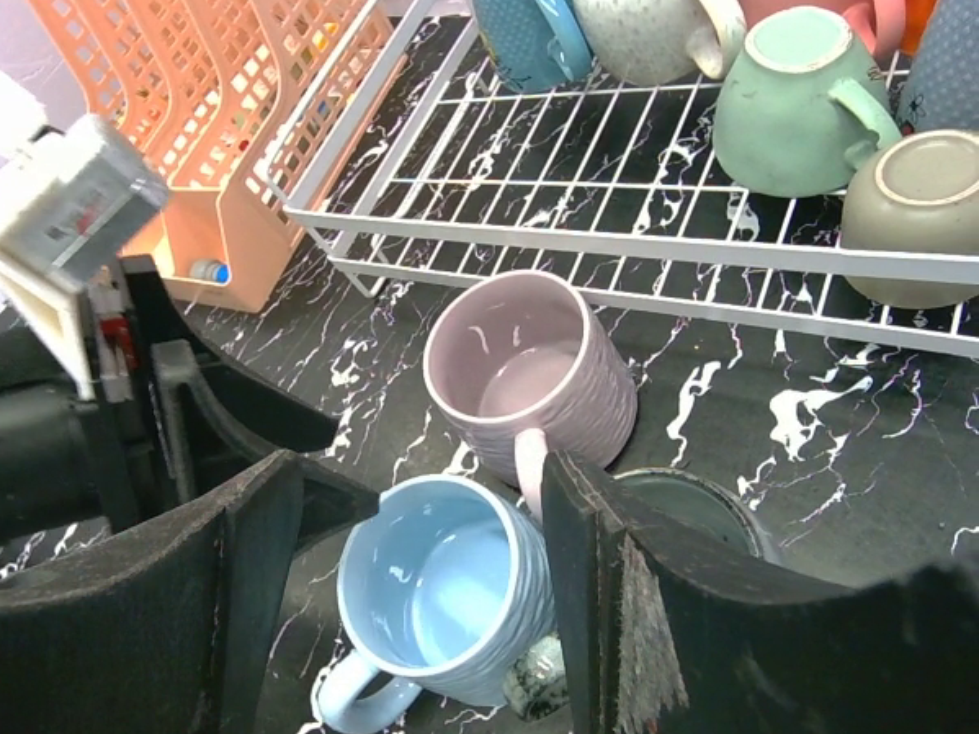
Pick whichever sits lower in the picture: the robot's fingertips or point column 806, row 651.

Point column 806, row 651 is lower in the picture.

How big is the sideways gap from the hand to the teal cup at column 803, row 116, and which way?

Roughly 18.0 centimeters right for the teal cup at column 803, row 116.

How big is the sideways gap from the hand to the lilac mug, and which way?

Roughly 5.5 centimeters right for the lilac mug.

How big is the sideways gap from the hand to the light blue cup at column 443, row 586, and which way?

Roughly 0.2 centimeters right for the light blue cup at column 443, row 586.

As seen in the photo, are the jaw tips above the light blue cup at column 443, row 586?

Yes.

